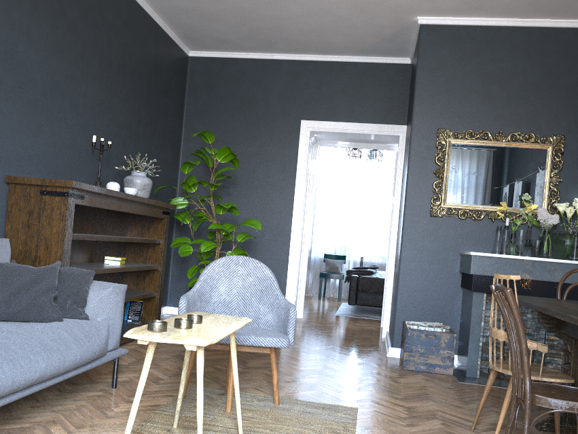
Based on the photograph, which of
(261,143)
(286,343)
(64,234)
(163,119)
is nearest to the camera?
(286,343)

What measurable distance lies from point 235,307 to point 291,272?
122 inches

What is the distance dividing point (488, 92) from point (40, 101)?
144 inches

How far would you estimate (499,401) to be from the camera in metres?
3.95

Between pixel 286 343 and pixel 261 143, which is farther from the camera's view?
pixel 261 143

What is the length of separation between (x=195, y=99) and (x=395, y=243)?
277cm

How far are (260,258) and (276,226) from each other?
0.40 metres

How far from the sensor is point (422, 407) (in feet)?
11.8

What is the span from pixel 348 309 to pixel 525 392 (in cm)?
685

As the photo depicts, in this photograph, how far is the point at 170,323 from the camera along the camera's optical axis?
7.81 ft

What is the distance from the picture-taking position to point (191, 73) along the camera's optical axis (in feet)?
22.7

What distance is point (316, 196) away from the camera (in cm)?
1122

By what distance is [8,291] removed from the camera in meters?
2.75

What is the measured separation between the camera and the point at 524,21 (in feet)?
17.4

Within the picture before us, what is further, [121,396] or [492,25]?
[492,25]

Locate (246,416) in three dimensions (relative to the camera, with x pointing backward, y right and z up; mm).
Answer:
(-3048, -219, -1023)

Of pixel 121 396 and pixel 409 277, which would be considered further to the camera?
pixel 409 277

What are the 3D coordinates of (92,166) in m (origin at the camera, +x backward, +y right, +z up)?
(-4.79, -1.58, 0.40)

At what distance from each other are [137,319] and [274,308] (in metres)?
2.24

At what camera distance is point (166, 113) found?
6.35m

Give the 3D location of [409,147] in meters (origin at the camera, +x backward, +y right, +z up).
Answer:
(-5.43, 1.07, 0.62)

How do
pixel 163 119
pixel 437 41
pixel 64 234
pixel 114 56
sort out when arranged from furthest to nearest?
pixel 163 119
pixel 437 41
pixel 114 56
pixel 64 234

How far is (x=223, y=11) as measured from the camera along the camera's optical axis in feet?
18.5
